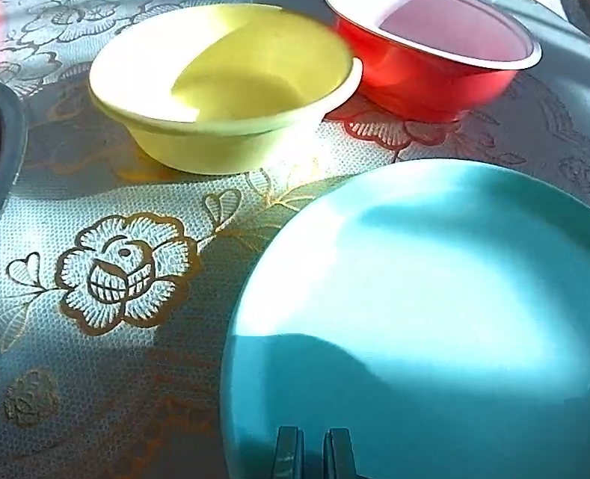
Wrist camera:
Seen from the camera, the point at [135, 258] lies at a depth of 16.6 centimetres.
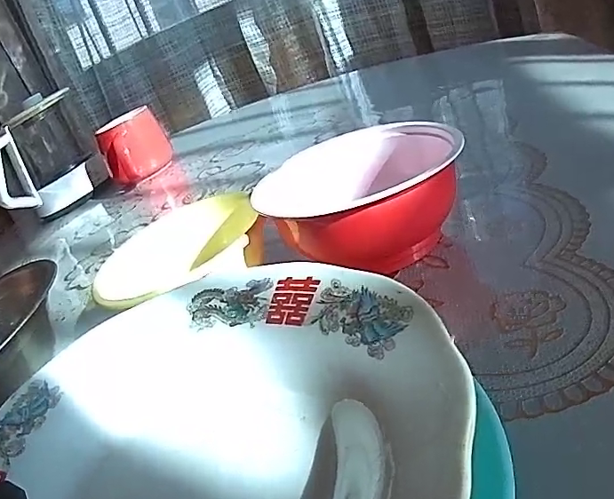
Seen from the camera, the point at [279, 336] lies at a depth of 19.9 centimetres.
